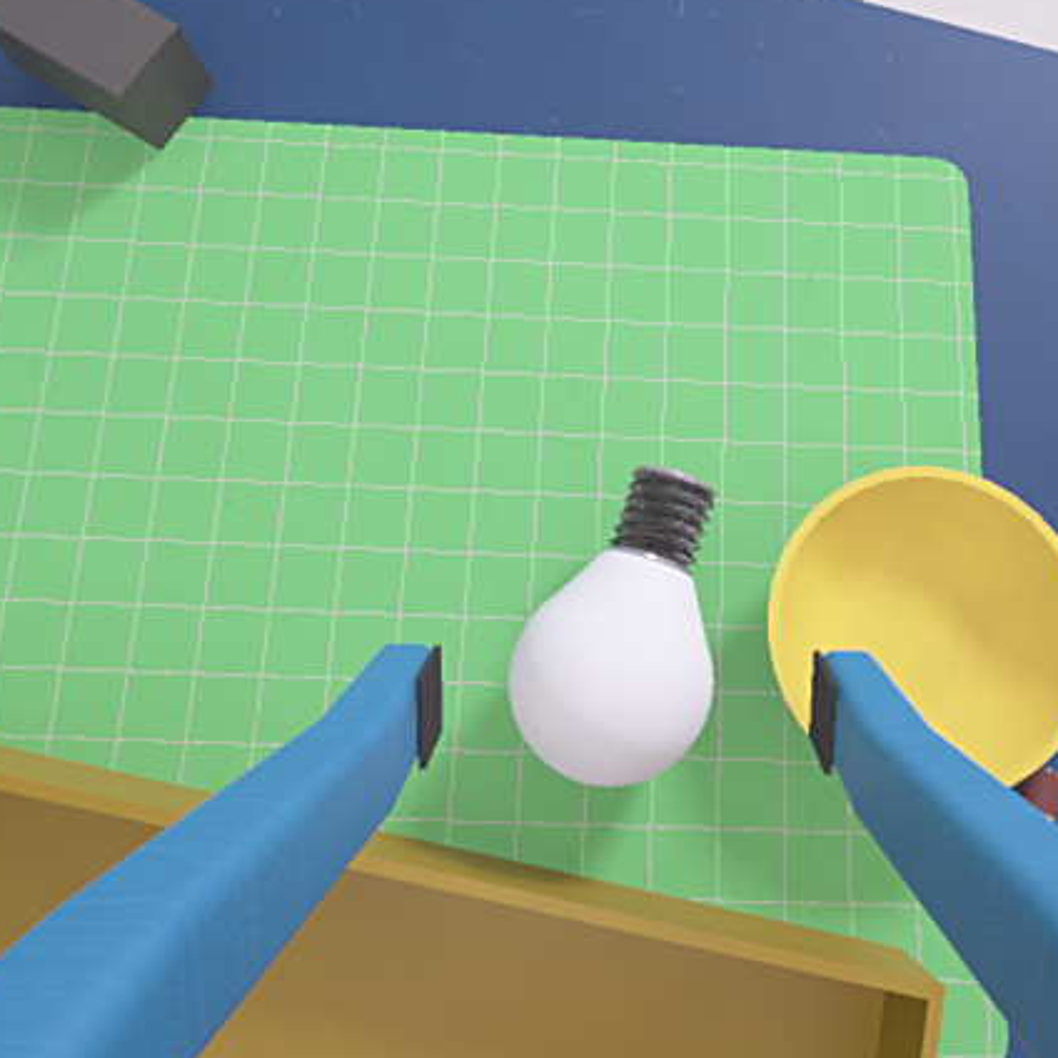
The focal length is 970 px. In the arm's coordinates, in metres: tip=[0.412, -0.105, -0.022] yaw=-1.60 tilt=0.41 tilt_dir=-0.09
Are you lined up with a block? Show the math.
Block: pixel (91, 43)
Spot straight below the gripper: (619, 689)
Error right in the image ~ -0.164 m
Error up in the image ~ 0.189 m
Image right, in the arm's axes = (cos(yaw), sin(yaw)) = (cos(-1.60), sin(-1.60)) = (-0.029, -1.000)
Image up, in the arm's axes = (-sin(yaw), cos(yaw)) = (1.000, -0.029)
Move = error right * image right + error up * image up = -0.164 * (-0.029, -1.000) + 0.189 * (1.000, -0.029) = (0.194, 0.159) m
Target = tip + move = (0.412, -0.105) + (0.194, 0.159) = (0.606, 0.054) m
Distance to move = sqrt(0.194**2 + 0.159**2) = 0.251 m
Lined up (within 0.02 m)? 0.251 >= 0.02, so no
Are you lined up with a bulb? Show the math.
Bulb: pixel (622, 645)
Spot straight below the gripper: (619, 689)
Error right in the image ~ 0.001 m
Error up in the image ~ 0.010 m
Image right, in the arm's axes = (cos(yaw), sin(yaw)) = (cos(-1.60), sin(-1.60)) = (-0.029, -1.000)
Image up, in the arm's axes = (-sin(yaw), cos(yaw)) = (1.000, -0.029)
Move = error right * image right + error up * image up = 0.001 * (-0.029, -1.000) + 0.010 * (1.000, -0.029) = (0.010, -0.001) m
Target = tip + move = (0.412, -0.105) + (0.010, -0.001) = (0.422, -0.106) m
Distance to move = sqrt(0.010**2 + (-0.001)**2) = 0.010 m
Lined up (within 0.02 m)? 0.010 < 0.02, so yes
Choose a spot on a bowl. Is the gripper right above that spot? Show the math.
Bowl: pixel (941, 610)
Spot straight below the gripper: (619, 689)
Error right in the image ~ 0.098 m
Error up in the image ~ 0.024 m
Image right, in the arm's axes = (cos(yaw), sin(yaw)) = (cos(-1.60), sin(-1.60)) = (-0.029, -1.000)
Image up, in the arm's axes = (-sin(yaw), cos(yaw)) = (1.000, -0.029)
Move = error right * image right + error up * image up = 0.098 * (-0.029, -1.000) + 0.024 * (1.000, -0.029) = (0.021, -0.099) m
Target = tip + move = (0.412, -0.105) + (0.021, -0.099) = (0.433, -0.204) m
Distance to move = sqrt(0.021**2 + (-0.099)**2) = 0.101 m
Lined up (within 0.02 m)? 0.101 >= 0.02, so no
